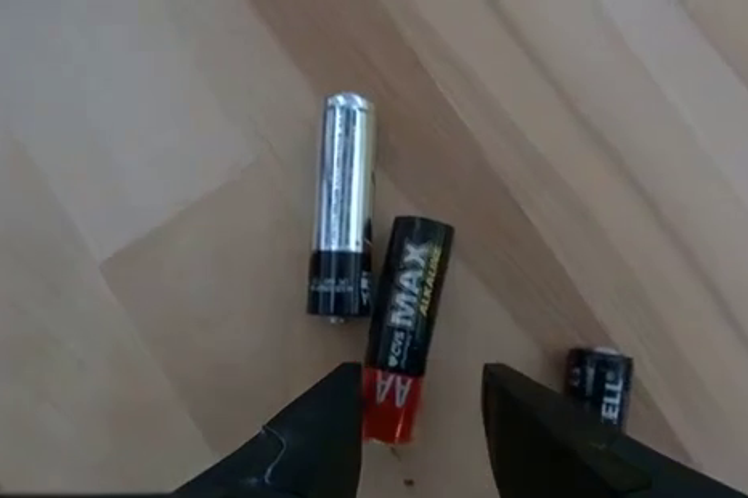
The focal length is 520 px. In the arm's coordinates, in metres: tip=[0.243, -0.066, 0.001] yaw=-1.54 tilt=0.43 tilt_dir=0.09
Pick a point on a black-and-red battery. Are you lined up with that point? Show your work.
Black-and-red battery: at (402, 328)
Going straight down, the gripper lands at: (422, 379)
Gap right in the picture ~ -0.005 m
Gap up in the picture ~ 0.011 m
Picture right, in the arm's axes = (cos(yaw), sin(yaw)) = (cos(-1.54), sin(-1.54)) = (0.031, -1.000)
Picture up, in the arm's axes = (-sin(yaw), cos(yaw)) = (1.000, 0.031)
Move = gap right * picture right + gap up * picture up = -0.005 * (0.031, -1.000) + 0.011 * (1.000, 0.031) = (0.011, 0.005) m
Goal = tip + move = (0.243, -0.066) + (0.011, 0.005) = (0.254, -0.061) m
Distance to move = sqrt(0.011**2 + 0.005**2) = 0.012 m
Lined up (within 0.02 m)? 0.012 < 0.02, so yes
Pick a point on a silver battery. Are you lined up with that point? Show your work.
Silver battery: at (342, 203)
Going straight down, the gripper lands at: (422, 379)
Gap right in the picture ~ -0.018 m
Gap up in the picture ~ 0.039 m
Picture right, in the arm's axes = (cos(yaw), sin(yaw)) = (cos(-1.54), sin(-1.54)) = (0.031, -1.000)
Picture up, in the arm's axes = (-sin(yaw), cos(yaw)) = (1.000, 0.031)
Move = gap right * picture right + gap up * picture up = -0.018 * (0.031, -1.000) + 0.039 * (1.000, 0.031) = (0.038, 0.019) m
Goal = tip + move = (0.243, -0.066) + (0.038, 0.019) = (0.281, -0.047) m
Distance to move = sqrt(0.038**2 + 0.019**2) = 0.042 m
Lined up (within 0.02 m)? 0.042 >= 0.02, so no
